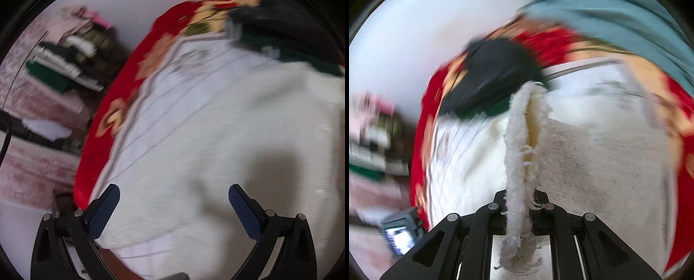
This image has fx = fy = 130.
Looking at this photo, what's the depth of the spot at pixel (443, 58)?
76.4 centimetres

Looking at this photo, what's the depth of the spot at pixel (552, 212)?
7.2 centimetres

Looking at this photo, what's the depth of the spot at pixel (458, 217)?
6.7 centimetres

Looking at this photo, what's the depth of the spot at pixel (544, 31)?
30.7 centimetres

